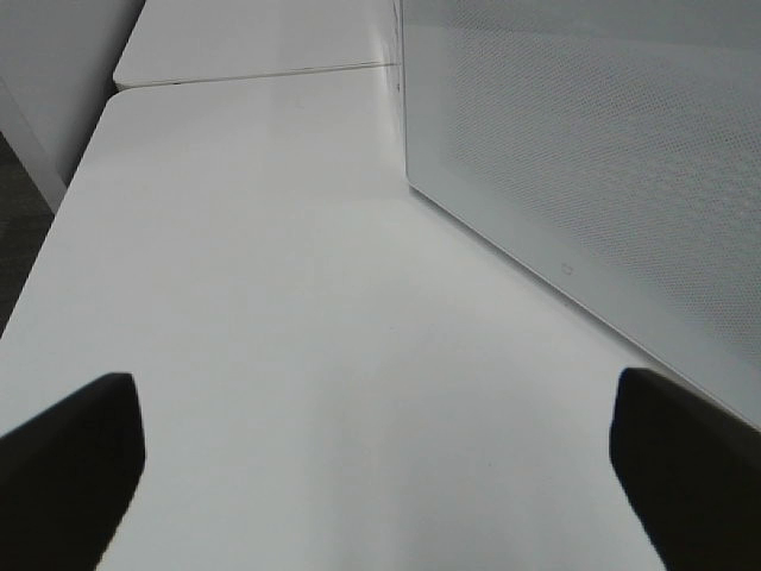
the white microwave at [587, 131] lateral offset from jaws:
123mm to the right
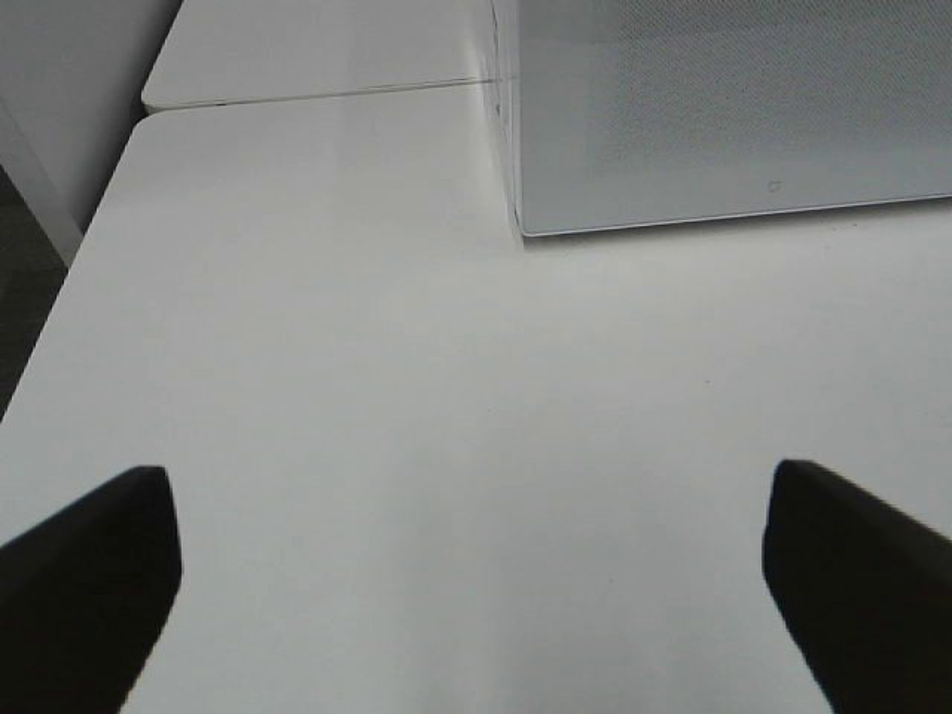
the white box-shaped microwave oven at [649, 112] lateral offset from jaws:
110mm to the right
